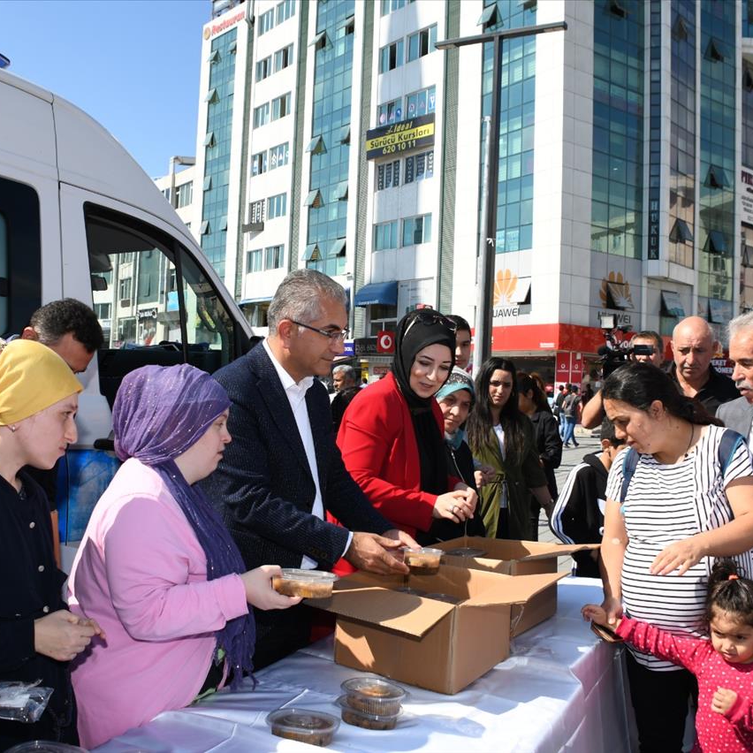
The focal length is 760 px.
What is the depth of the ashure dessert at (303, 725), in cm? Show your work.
Endpoints: (267, 718), (336, 732)
Real size ≈ 16.8 cm
Size in the image = √((336 − 267)² + (732 − 718)²) = 70 px
Depth = focal length × real size / size in the image = 760 × 16.8 / 70 = 182.4 cm
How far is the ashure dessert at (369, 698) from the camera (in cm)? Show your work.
Endpoints: (341, 687), (405, 698)
Real size ≈ 16.7 cm
Size in the image = √((405 − 341)² + (698 − 687)²) = 65 px
Depth = focal length × real size / size in the image = 760 × 16.7 / 65 = 195.3 cm
